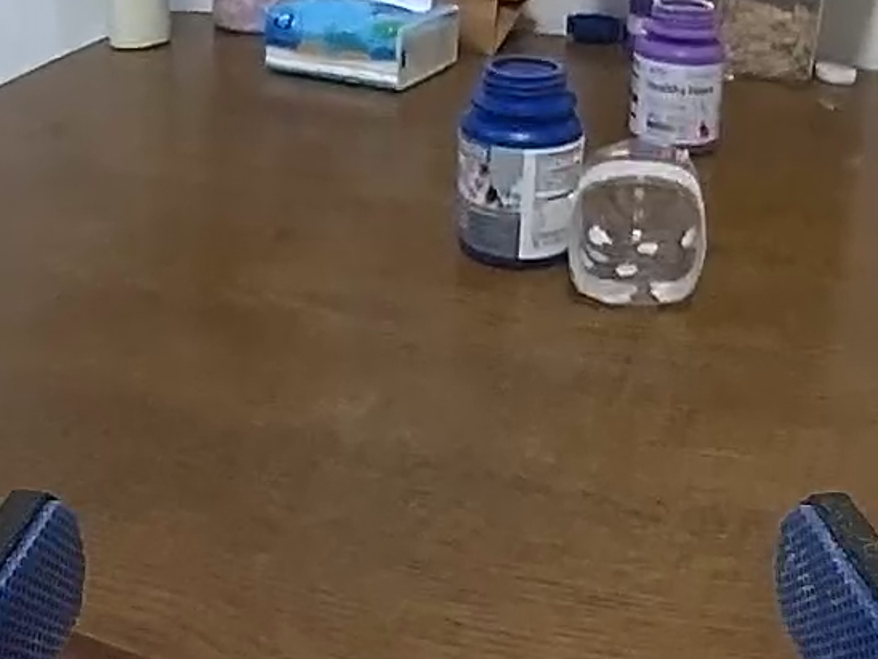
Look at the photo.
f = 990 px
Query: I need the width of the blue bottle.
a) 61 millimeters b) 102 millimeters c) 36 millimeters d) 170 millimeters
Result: a
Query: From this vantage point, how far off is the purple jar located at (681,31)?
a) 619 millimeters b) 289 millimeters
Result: a
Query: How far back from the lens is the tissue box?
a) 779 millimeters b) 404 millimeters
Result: a
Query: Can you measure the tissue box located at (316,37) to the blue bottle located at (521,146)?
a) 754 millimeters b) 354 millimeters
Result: b
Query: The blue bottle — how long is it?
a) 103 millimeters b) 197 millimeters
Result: a
